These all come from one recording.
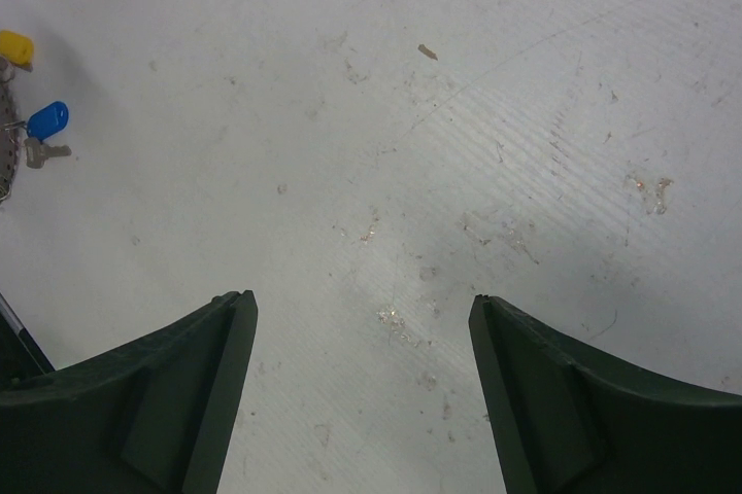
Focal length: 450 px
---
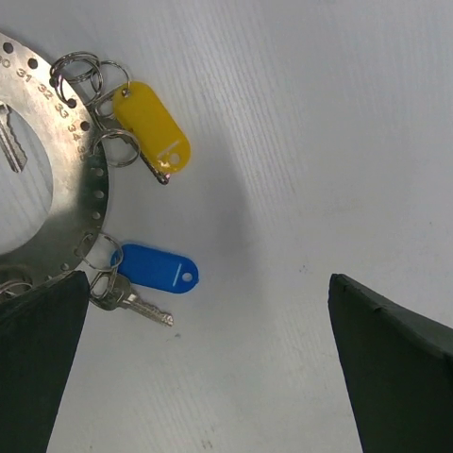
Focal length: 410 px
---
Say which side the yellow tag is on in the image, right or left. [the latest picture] left
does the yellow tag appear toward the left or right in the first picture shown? left
